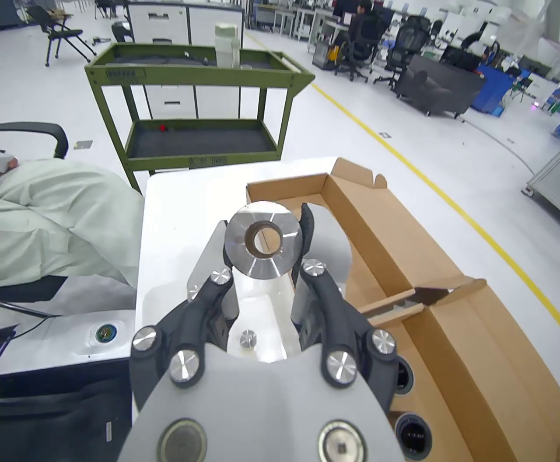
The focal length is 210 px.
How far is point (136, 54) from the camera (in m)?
0.794
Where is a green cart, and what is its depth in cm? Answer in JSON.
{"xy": [173, 143], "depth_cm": 96.1}
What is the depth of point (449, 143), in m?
2.454
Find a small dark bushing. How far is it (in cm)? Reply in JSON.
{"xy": [405, 379], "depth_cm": 26.2}
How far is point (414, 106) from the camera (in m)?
3.223
